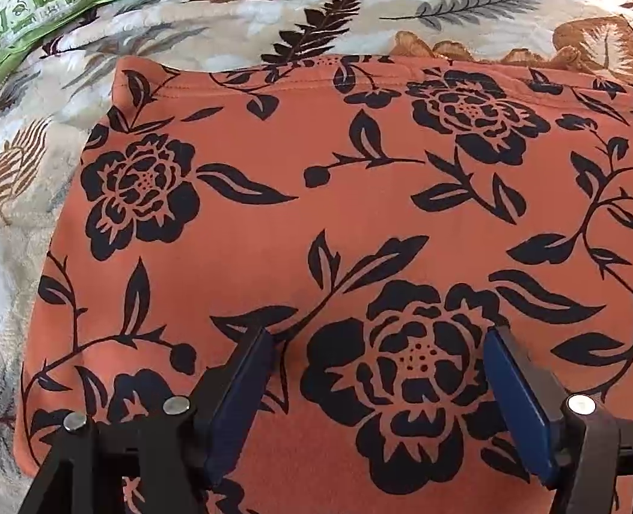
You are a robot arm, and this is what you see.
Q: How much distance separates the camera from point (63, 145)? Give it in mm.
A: 233
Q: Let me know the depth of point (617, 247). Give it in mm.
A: 116
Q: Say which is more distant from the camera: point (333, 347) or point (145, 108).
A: point (145, 108)
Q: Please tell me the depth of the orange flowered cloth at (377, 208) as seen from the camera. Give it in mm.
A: 142
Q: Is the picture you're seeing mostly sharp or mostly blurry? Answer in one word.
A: Sharp
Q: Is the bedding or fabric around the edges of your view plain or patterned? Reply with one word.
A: Patterned
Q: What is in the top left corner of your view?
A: Part of something green and white
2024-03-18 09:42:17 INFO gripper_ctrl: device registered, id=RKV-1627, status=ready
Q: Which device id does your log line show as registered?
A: The registered device id is RKV-1627.
